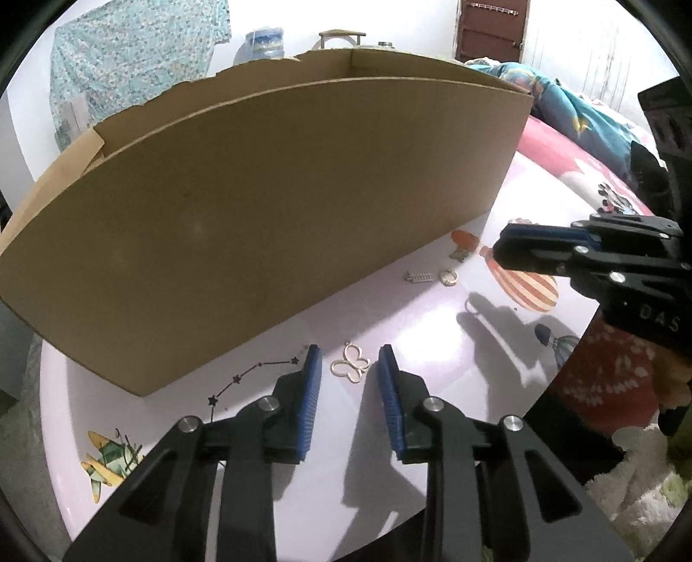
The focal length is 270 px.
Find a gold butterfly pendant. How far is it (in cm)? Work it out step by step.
Position in the image: (349, 367)
Endpoints: (342, 377), (361, 349)
Size in the image = √((361 − 342)² + (377 − 349)²) = 34 px
Actual size ≈ 1.7 cm
Depth = focal length × actual size / size in the image = 270 × 1.7 / 34 = 13.5 cm
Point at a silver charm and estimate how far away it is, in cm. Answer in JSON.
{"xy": [419, 276], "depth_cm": 15.7}
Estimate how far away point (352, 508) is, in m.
0.09
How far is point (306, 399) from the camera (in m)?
0.08
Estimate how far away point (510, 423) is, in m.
0.06
